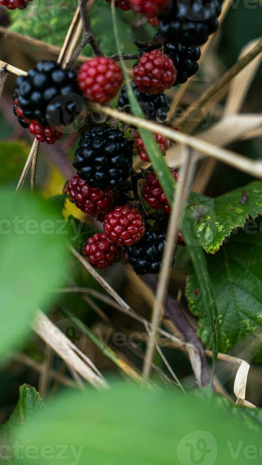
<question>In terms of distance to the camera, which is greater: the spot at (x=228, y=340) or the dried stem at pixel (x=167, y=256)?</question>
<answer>The spot at (x=228, y=340).</answer>
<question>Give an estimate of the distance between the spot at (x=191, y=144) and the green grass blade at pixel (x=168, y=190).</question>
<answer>2 centimetres.</answer>
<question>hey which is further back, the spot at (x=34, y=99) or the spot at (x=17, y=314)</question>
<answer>The spot at (x=34, y=99).</answer>
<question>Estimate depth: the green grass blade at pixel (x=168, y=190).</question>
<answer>21 centimetres.</answer>
